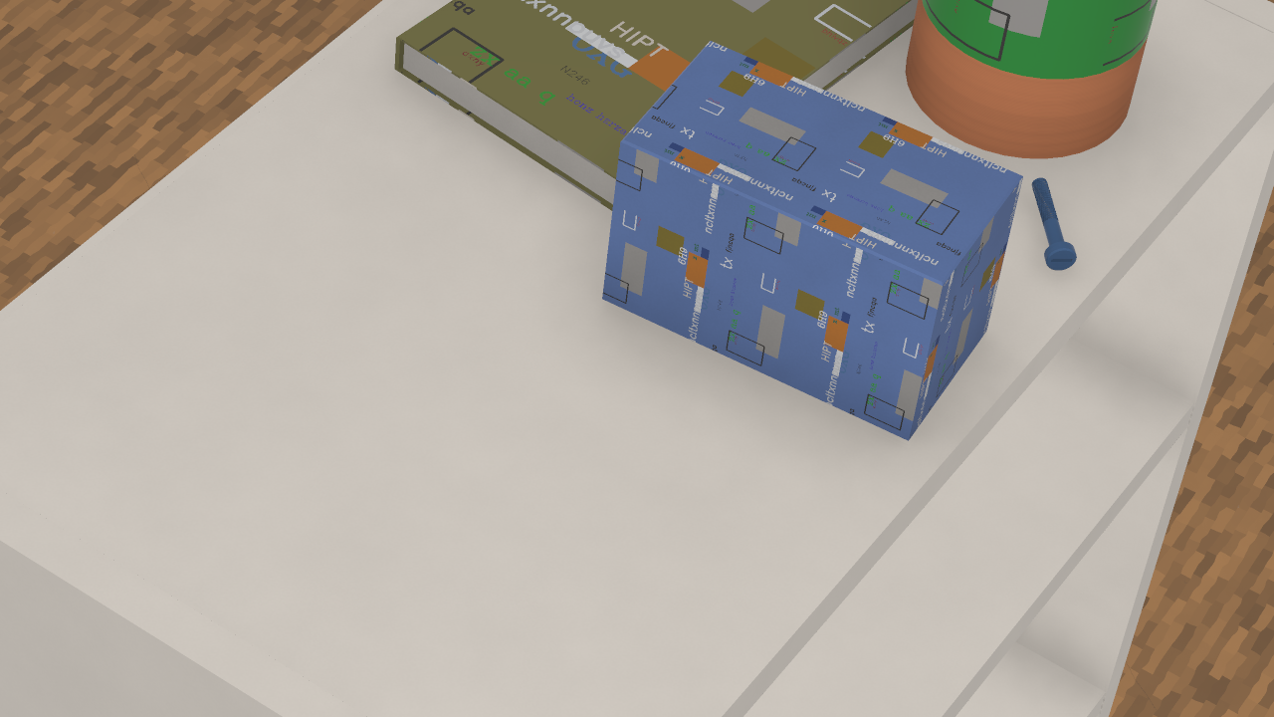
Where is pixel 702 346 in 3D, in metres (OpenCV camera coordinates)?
(0.023, -0.004, 1.166)

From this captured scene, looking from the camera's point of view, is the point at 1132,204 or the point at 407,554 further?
the point at 1132,204

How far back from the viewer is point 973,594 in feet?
4.494

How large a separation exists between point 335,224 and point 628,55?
0.135 metres

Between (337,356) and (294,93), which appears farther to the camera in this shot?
(294,93)

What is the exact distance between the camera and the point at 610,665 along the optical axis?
41.83 inches

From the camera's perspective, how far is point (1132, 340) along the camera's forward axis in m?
1.459

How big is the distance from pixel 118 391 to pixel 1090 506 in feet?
1.538

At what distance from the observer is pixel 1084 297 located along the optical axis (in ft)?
3.941

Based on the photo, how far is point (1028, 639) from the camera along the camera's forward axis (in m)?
1.617

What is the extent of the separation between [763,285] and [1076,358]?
14.71 inches

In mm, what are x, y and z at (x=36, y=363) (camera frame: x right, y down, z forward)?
(-205, 2, 1132)

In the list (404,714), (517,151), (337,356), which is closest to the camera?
(404,714)

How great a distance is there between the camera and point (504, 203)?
120.8 cm

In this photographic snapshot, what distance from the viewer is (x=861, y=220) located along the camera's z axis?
110.5 centimetres

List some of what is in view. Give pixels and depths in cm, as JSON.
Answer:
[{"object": "box", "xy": [808, 237], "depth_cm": 110.6}]

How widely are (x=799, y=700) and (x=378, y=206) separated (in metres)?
0.277

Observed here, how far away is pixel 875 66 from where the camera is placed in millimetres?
1280
